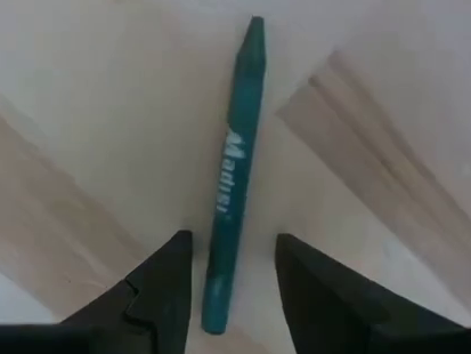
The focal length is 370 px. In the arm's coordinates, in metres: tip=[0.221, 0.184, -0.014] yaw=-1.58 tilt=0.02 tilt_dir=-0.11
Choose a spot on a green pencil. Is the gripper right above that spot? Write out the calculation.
Green pencil: at (230, 183)
Where the gripper would land: (236, 249)
Gap right in the picture ≈ -0.002 m
Gap up in the picture ≈ 0.022 m
Picture right, in the arm's axes = (cos(yaw), sin(yaw)) = (cos(-1.58), sin(-1.58)) = (-0.009, -1.000)
Picture up, in the arm's axes = (-sin(yaw), cos(yaw)) = (1.000, -0.009)
Move = gap right × picture right + gap up × picture up = -0.002 × (-0.009, -1.000) + 0.022 × (1.000, -0.009) = (0.022, 0.002) m
Goal = tip + move = (0.221, 0.184) + (0.022, 0.002) = (0.243, 0.186) m
Distance to move = √(0.022² + 0.002²) = 0.022 m
Lined up (within 0.02 m)? 0.022 ≥ 0.02, so no
